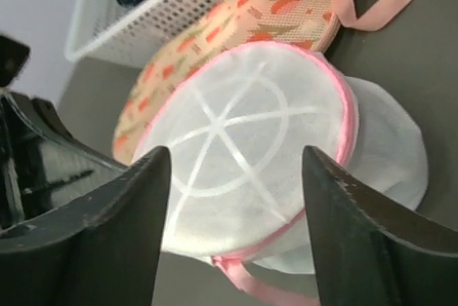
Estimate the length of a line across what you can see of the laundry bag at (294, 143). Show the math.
Actual size ≈ 13.7 cm
Edges: (225, 273), (334, 69)
Size in the image = sqrt((334 - 225)^2 + (273 - 69)^2) = 231 px
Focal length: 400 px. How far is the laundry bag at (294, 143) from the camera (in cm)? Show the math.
Distance = focal length * actual size / size in the image = 400 * 13.7 / 231 = 23.7 cm
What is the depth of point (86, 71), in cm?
72.7
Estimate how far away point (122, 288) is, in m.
0.09
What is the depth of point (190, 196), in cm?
24.1
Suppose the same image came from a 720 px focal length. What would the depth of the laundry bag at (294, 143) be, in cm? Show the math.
Distance = focal length * actual size / size in the image = 720 * 13.7 / 231 = 42.7 cm
